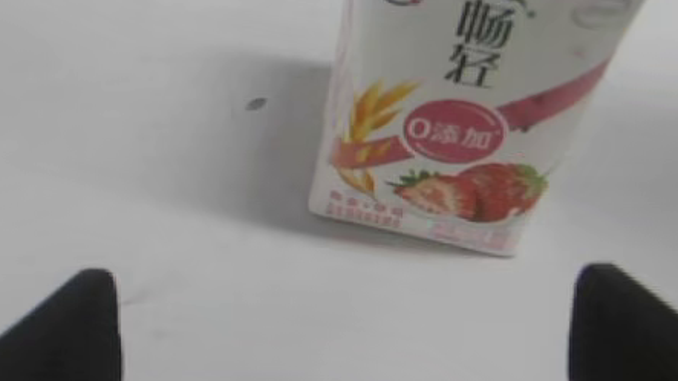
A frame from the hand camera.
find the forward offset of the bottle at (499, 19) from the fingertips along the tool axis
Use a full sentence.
The gripper's remaining advance to be level with the bottle at (499, 19) is 1 in.

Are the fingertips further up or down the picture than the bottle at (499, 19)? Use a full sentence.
The fingertips are further down in the picture.

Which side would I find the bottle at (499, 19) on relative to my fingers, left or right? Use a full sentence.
In this image, the bottle at (499, 19) sits on the gripper's right.

